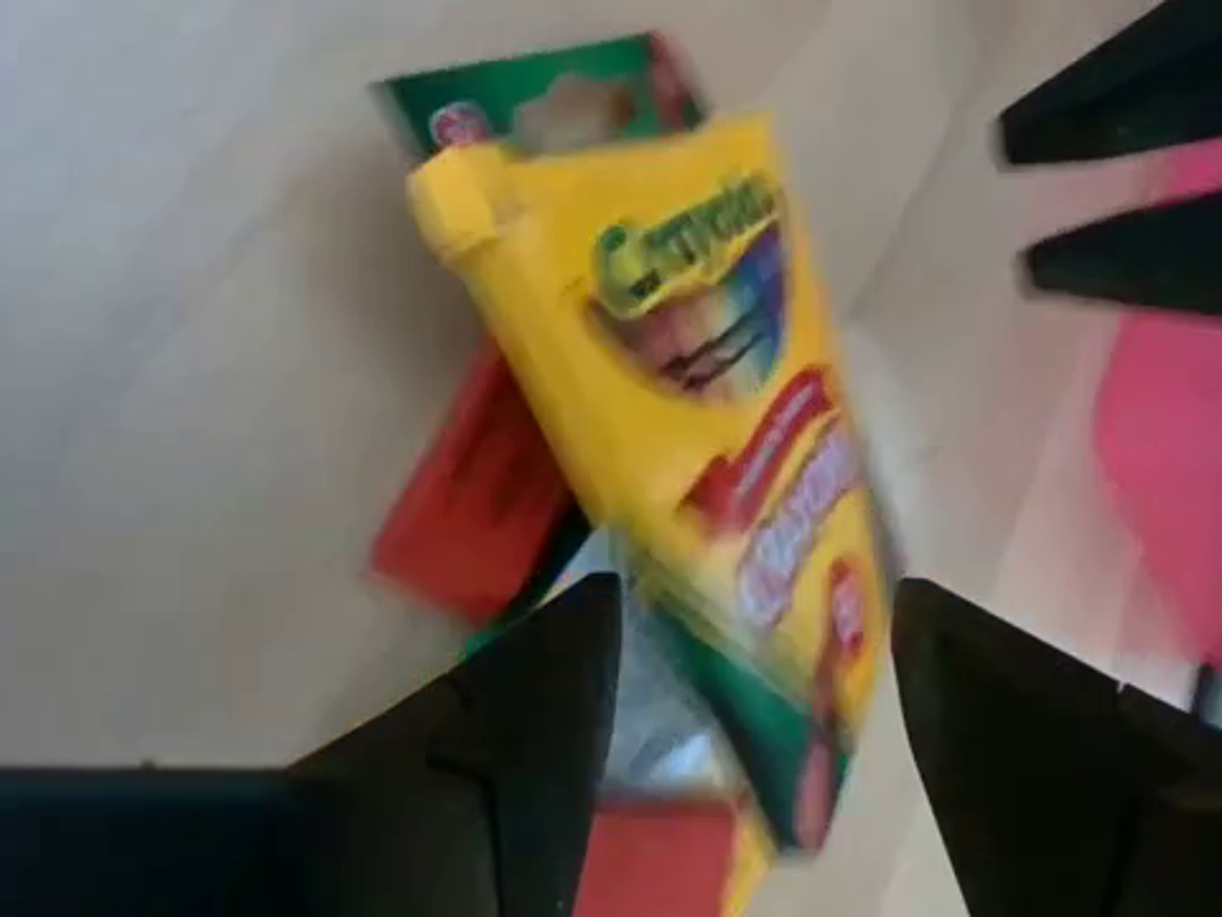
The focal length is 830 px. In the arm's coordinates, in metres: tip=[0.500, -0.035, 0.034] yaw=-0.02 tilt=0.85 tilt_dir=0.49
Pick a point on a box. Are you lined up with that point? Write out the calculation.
Box: at (709, 485)
Spot straight below the gripper: (736, 608)
Error right in the picture: about -0.003 m
Error up in the picture: about 0.017 m
Picture right, in the arm's axes = (cos(yaw), sin(yaw)) = (cos(-0.02), sin(-0.02)) = (1.000, -0.020)
Picture up, in the arm's axes = (-sin(yaw), cos(yaw)) = (0.020, 1.000)
Move = error right * picture right + error up * picture up = -0.003 * (1.000, -0.020) + 0.017 * (0.020, 1.000) = (-0.003, 0.017) m
New position = tip + move = (0.500, -0.035) + (-0.003, 0.017) = (0.497, -0.018) m
Distance to move = sqrt((-0.003)^2 + 0.017^2) = 0.017 m
Lined up (within 0.02 m)? 0.017 < 0.02, so yes
